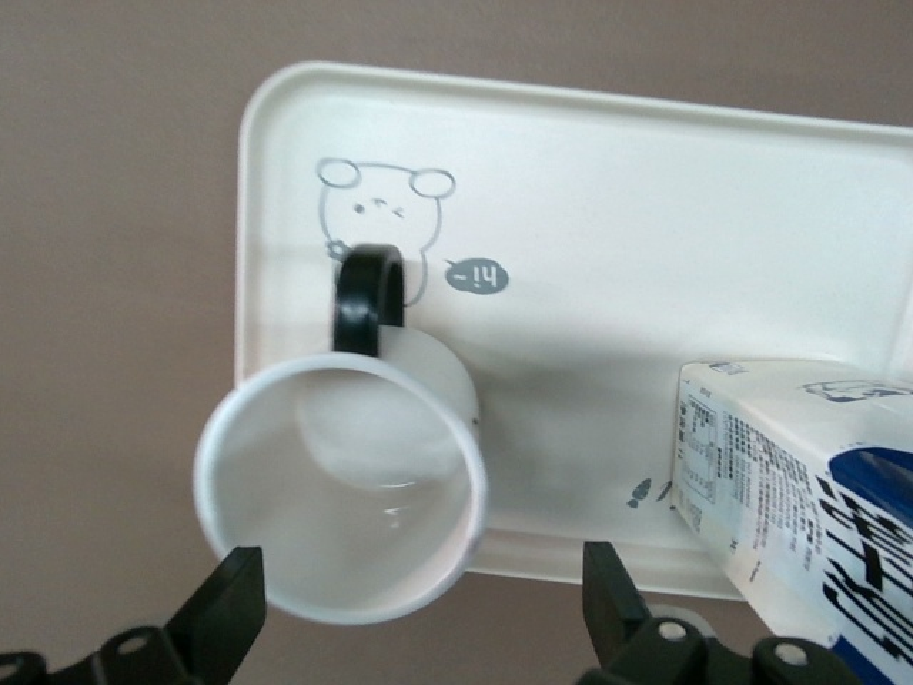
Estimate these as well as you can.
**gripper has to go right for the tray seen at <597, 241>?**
Yes

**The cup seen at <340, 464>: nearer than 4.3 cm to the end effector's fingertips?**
No

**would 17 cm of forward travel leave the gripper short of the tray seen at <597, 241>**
No

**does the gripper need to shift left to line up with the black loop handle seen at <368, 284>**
Yes

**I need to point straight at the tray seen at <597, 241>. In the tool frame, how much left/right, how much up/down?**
6.9 cm to the right, 10.2 cm up

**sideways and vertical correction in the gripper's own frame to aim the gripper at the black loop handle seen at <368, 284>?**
1.9 cm to the left, 8.1 cm up

